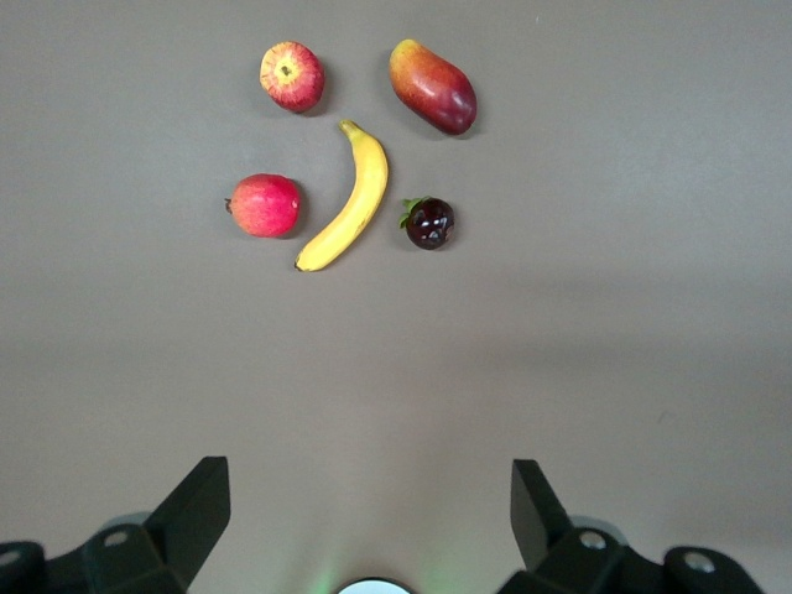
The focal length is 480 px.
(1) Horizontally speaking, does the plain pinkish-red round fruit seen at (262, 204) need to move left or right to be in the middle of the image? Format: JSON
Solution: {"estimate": "right"}
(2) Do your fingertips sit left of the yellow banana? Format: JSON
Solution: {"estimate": false}
